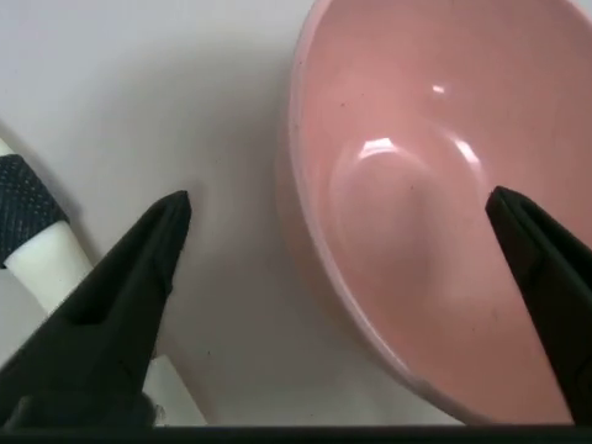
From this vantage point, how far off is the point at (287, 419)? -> The depth is 15.2 centimetres.
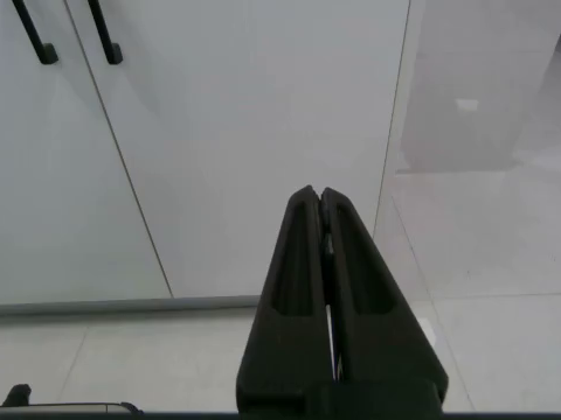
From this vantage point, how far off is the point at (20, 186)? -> The depth is 59.2 centimetres.
